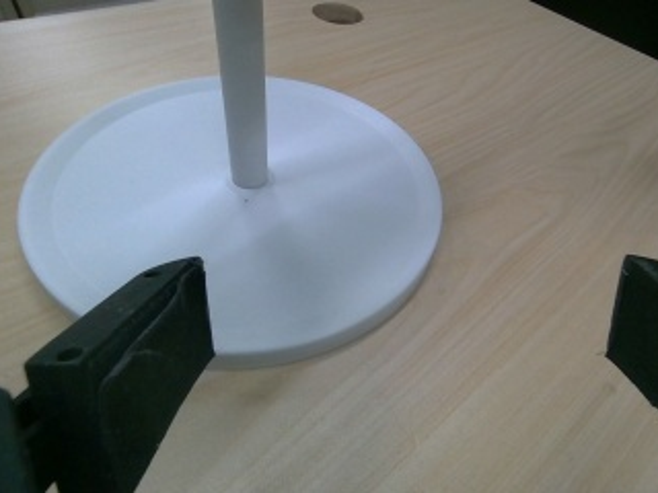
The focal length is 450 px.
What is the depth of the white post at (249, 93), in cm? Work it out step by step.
True size: about 1.7 cm
Opposite edges: (223, 94), (264, 93)
Size in the image = sqrt((264 - 223)^2 + (94 - 93)^2) = 41 px
Distance = focal length * true size / size in the image = 450 * 1.7 / 41 = 18.7 cm
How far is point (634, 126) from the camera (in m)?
0.360
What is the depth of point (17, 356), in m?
0.170
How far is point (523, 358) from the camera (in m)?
0.201
